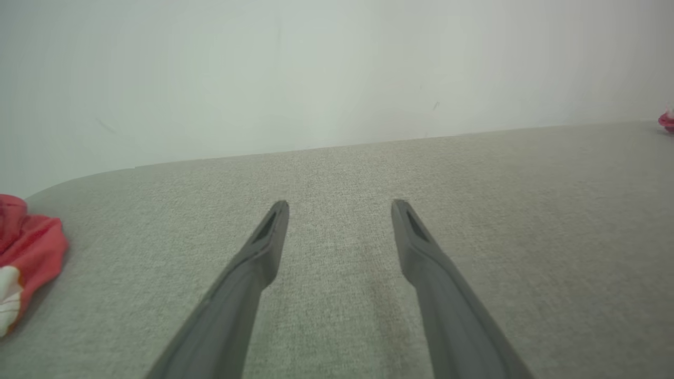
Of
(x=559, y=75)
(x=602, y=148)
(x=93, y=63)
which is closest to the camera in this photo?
(x=602, y=148)

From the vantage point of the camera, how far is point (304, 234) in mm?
171

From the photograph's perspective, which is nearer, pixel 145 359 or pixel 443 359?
pixel 443 359

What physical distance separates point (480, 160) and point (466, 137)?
0.082 metres

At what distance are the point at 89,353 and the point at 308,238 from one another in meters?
0.123

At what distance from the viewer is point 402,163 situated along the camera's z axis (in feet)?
0.844

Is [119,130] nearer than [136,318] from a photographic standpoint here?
No

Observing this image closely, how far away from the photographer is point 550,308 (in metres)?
0.119

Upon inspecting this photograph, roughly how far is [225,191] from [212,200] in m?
0.017

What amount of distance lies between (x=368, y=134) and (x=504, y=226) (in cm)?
35.3

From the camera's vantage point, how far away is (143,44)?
0.368 m

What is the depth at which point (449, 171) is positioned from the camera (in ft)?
0.766

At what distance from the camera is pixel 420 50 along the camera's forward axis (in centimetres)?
42.0

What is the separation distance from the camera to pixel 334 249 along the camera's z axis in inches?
6.20

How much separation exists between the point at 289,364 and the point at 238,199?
0.143 m

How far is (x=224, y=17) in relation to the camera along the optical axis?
0.365 meters

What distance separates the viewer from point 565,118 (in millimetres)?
514

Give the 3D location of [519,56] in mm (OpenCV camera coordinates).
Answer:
(329, -261, 440)

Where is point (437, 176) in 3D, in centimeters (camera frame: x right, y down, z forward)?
(9.1, -2.3, 22.7)

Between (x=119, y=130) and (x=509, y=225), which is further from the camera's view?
(x=119, y=130)

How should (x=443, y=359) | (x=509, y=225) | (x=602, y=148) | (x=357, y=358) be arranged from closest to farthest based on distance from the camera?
(x=443, y=359)
(x=357, y=358)
(x=509, y=225)
(x=602, y=148)

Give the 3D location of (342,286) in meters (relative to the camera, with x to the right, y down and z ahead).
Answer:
(0.003, 0.045, 0.136)

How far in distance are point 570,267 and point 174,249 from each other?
24.1 centimetres
